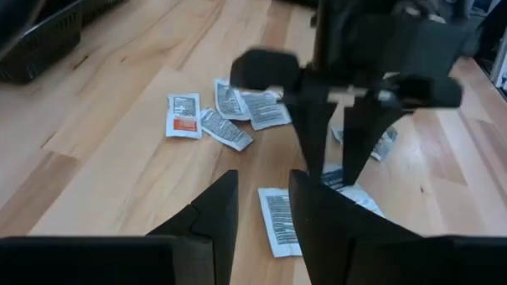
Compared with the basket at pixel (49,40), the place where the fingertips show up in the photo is lower.
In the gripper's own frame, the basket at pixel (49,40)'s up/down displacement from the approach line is 54 millimeters up.
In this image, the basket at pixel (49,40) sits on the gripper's left.
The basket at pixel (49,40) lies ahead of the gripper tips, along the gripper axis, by 174 millimeters.
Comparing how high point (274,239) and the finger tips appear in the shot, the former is lower.
